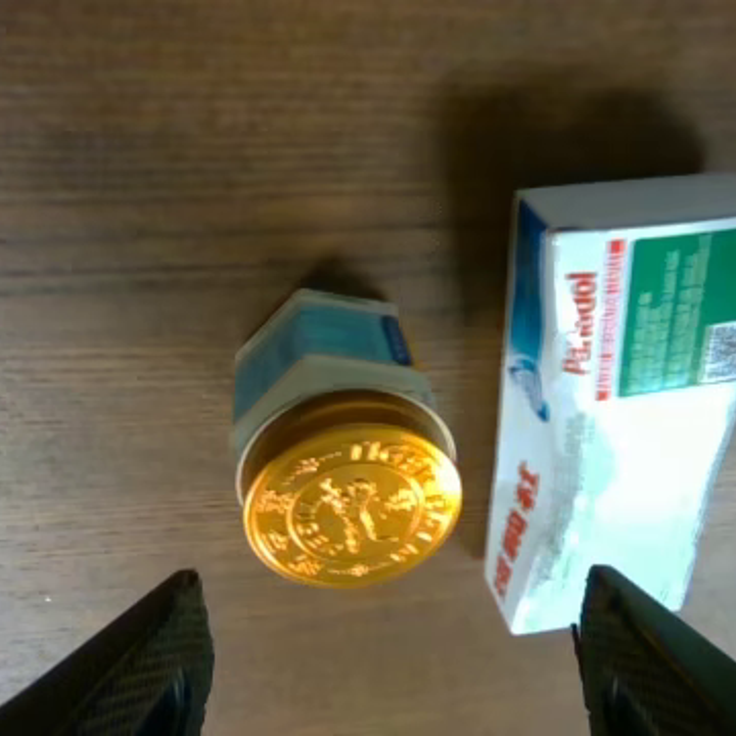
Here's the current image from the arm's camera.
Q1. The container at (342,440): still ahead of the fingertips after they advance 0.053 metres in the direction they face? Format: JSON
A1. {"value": false}

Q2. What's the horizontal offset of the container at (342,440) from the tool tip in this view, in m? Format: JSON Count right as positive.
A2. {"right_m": -0.009}

